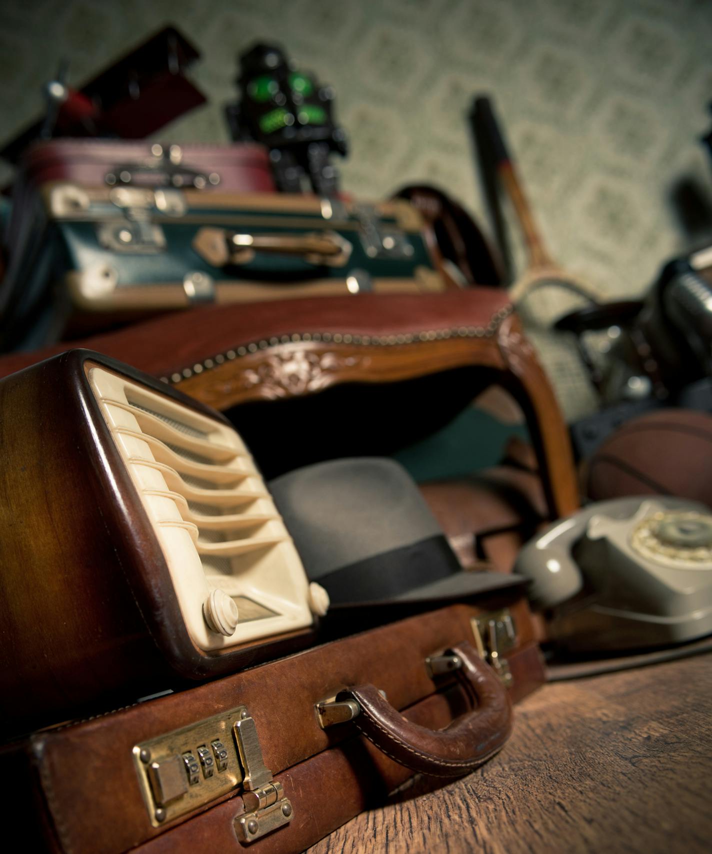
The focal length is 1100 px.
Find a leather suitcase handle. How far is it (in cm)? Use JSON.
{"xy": [447, 740], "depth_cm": 54.8}
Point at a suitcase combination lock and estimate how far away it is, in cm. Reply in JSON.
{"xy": [212, 774], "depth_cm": 47.7}
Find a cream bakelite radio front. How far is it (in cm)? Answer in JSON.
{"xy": [208, 518], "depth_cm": 58.4}
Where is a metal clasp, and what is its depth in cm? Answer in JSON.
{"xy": [258, 787], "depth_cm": 49.2}
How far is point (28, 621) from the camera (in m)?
0.503
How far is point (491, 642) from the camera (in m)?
0.723
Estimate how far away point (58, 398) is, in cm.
51.3
